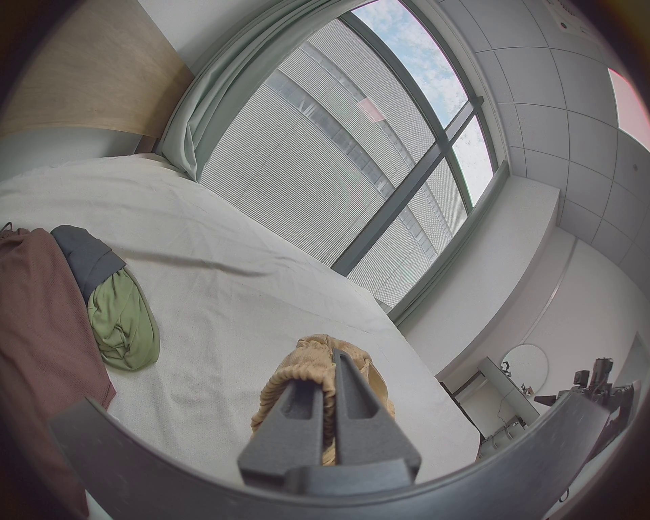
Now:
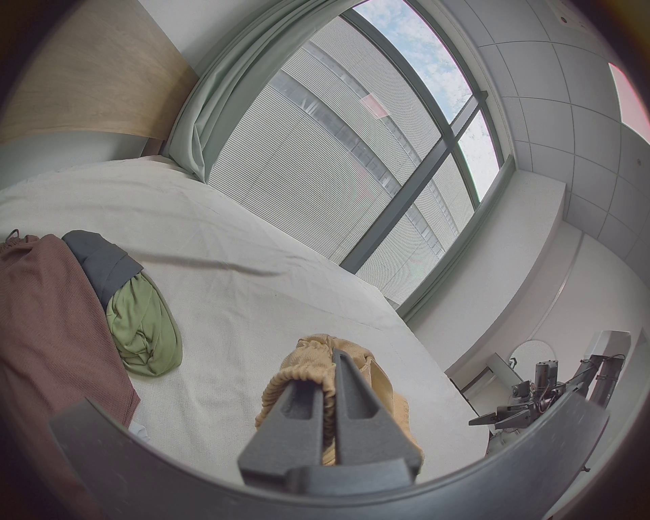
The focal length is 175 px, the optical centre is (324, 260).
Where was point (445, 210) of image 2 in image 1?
[438, 214]
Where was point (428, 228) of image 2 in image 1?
[422, 232]
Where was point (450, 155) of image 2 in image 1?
[444, 160]
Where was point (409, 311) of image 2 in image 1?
[400, 315]
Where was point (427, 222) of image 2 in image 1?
[421, 226]
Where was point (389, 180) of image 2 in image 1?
[384, 184]
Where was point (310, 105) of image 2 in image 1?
[308, 107]
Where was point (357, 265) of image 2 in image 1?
[349, 268]
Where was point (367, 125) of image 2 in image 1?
[361, 128]
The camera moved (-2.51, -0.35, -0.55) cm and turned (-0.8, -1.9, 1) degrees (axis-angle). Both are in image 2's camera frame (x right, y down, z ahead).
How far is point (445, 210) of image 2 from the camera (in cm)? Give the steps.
In image 1: (438, 214)
Lens distortion: too large to triangulate
Depth ~ 158.9 cm
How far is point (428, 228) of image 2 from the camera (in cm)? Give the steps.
In image 1: (422, 232)
Lens distortion: too large to triangulate
Depth ~ 161.1 cm
